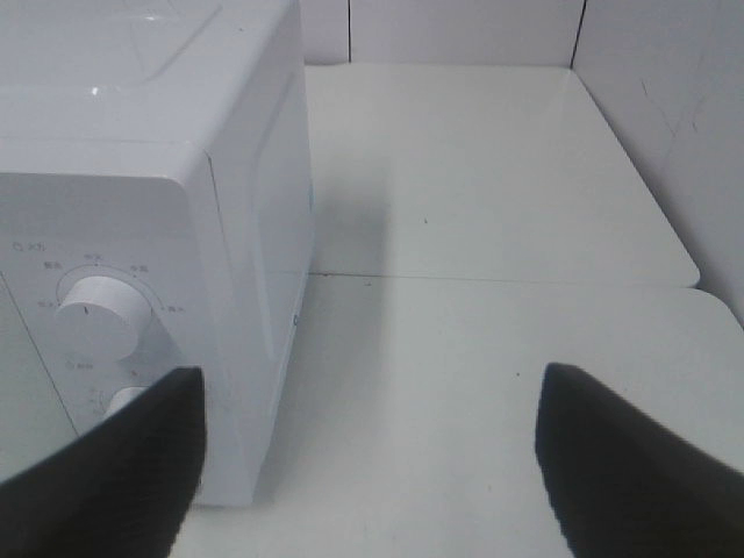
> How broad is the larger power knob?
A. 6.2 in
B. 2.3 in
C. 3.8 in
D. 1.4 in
D.
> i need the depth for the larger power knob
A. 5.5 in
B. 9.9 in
B.
